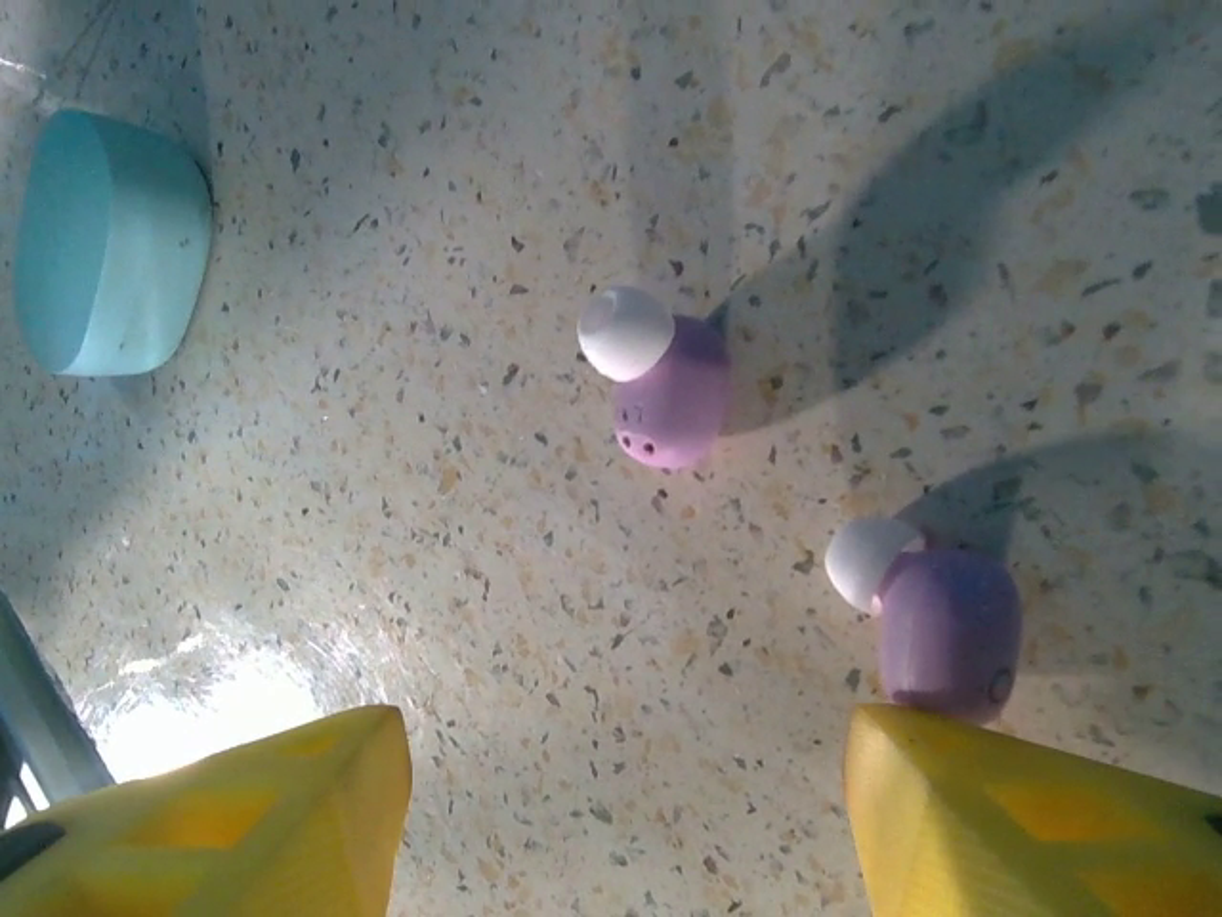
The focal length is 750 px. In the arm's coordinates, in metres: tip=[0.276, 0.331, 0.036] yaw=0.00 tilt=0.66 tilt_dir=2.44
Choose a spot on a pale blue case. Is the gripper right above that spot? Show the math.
Pale blue case: pixel (105, 239)
Where the gripper would land: (709, 683)
Offset right in the picture ≈ -0.123 m
Offset up in the picture ≈ 0.079 m
Picture right, in the arm's axes = (cos(yaw), sin(yaw)) = (cos(0.00), sin(0.00)) = (1.000, 0.000)
Picture up, in the arm's axes = (-sin(yaw), cos(yaw)) = (0.000, 1.000)
Move = offset right × picture right + offset up × picture up = -0.123 × (1.000, 0.000) + 0.079 × (0.000, 1.000) = (-0.123, 0.079) m
Goal = tip + move = (0.276, 0.331) + (-0.123, 0.079) = (0.153, 0.410) m
Length of the move = √((-0.123)² + 0.079²) = 0.146 m
Lined up (within 0.02 m)? 0.146 ≥ 0.02, so no
